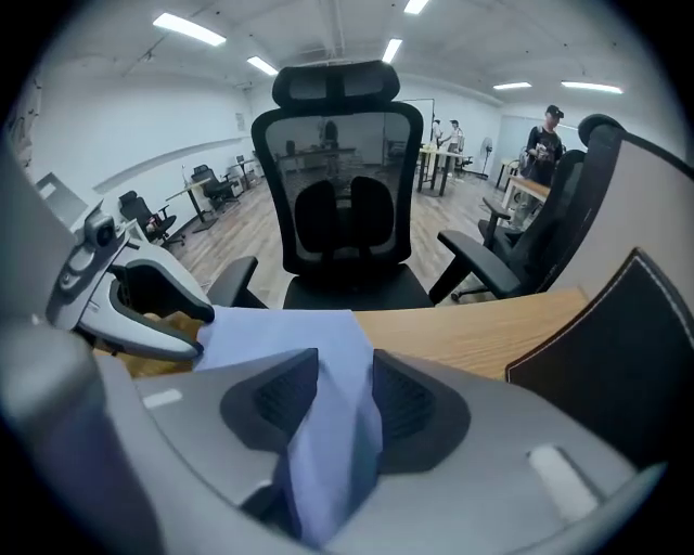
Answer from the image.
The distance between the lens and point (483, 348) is 4 in.
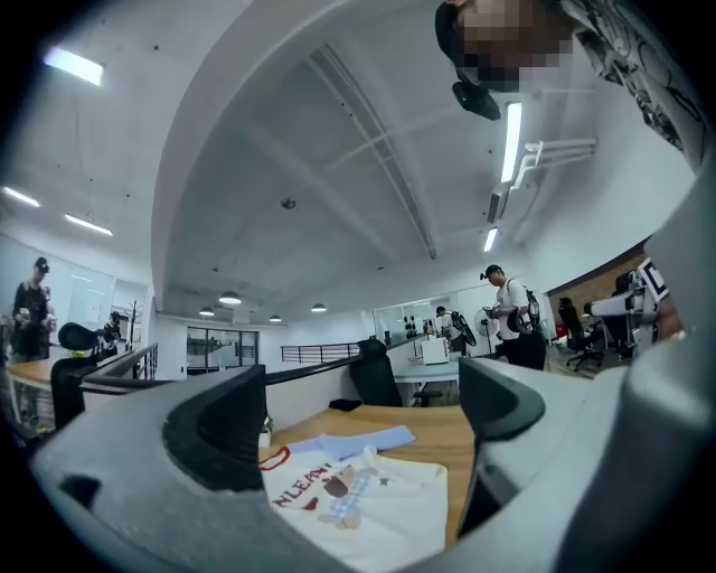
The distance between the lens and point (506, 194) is 77 in.
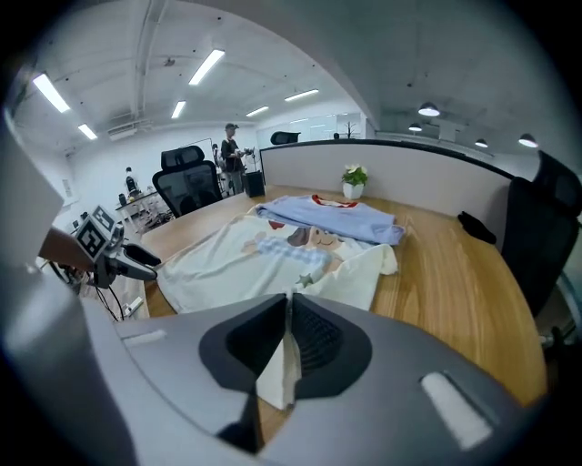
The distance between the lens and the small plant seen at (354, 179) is 20 in.
